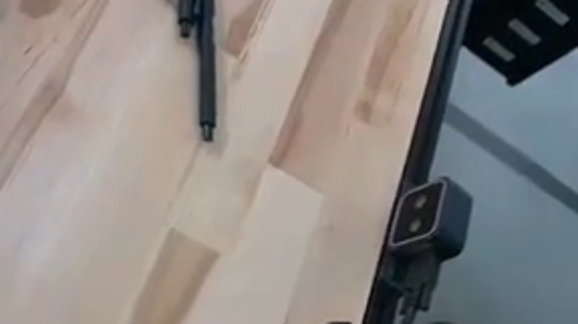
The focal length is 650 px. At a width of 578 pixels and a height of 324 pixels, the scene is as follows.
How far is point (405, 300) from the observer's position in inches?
15.84

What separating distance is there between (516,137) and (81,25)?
1653 mm

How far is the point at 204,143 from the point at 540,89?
5.945 feet

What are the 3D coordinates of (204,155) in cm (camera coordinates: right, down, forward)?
(-4.9, -0.2, 39.8)

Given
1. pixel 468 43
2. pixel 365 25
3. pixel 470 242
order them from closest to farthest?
1. pixel 365 25
2. pixel 468 43
3. pixel 470 242

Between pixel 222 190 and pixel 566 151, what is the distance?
1789 millimetres

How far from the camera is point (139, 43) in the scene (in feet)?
1.334

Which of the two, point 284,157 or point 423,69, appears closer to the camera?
point 284,157

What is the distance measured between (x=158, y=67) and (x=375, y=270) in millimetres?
186

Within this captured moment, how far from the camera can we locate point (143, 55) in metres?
0.404

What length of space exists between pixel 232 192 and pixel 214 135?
3.7 centimetres

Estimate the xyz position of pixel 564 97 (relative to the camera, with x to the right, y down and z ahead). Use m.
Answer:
(0.882, -0.205, 2.053)

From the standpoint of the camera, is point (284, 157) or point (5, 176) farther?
point (284, 157)

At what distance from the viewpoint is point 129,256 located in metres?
0.353

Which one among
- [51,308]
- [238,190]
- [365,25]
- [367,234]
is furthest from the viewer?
[365,25]

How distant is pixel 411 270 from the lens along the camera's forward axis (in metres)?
0.411

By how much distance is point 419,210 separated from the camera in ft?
1.363

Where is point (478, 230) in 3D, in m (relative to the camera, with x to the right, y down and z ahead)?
(0.486, 0.176, 1.634)

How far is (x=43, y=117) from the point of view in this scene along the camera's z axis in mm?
361

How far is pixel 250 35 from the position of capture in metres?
0.448

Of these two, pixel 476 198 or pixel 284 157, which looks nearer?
pixel 284 157

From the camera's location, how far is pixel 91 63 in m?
0.387

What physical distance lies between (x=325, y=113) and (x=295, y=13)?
77 millimetres
